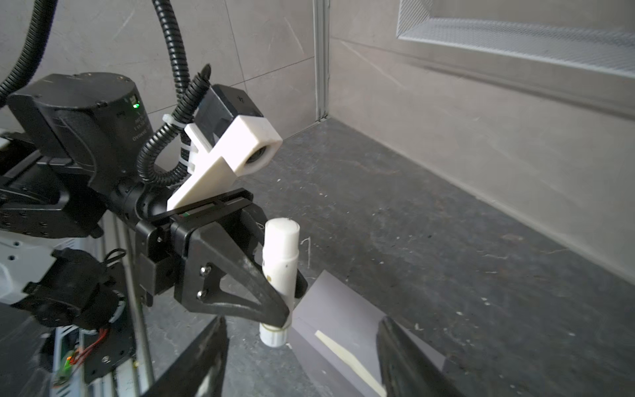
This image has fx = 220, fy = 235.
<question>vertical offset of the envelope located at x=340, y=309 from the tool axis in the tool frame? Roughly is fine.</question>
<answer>24 cm down</answer>
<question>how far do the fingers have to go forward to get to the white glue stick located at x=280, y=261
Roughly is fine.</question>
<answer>5 cm</answer>
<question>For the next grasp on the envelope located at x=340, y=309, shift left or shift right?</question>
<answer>right</answer>
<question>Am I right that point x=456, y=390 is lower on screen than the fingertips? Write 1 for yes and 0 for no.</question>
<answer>1</answer>
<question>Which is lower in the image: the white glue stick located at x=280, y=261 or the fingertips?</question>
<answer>the fingertips</answer>
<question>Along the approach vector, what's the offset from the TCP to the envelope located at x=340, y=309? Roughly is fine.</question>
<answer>20 cm</answer>
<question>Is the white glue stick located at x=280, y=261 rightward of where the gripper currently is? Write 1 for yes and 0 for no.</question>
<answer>0</answer>
